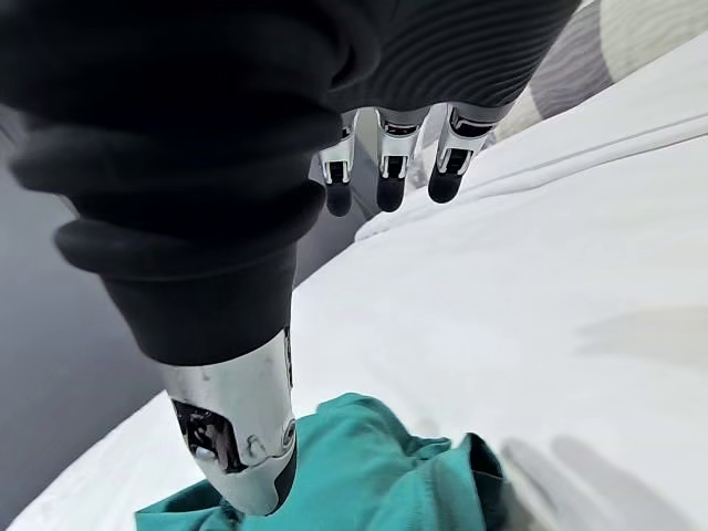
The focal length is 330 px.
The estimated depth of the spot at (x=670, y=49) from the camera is 15.7 in.
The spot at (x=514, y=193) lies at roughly 19.6 in from the camera.
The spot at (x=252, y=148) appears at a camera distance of 1.9 in.
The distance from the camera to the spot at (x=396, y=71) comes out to 2.9 in.
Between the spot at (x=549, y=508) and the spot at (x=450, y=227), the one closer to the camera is the spot at (x=549, y=508).
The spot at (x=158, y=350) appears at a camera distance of 2.5 in.
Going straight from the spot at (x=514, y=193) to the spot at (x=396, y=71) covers 19.5 in.
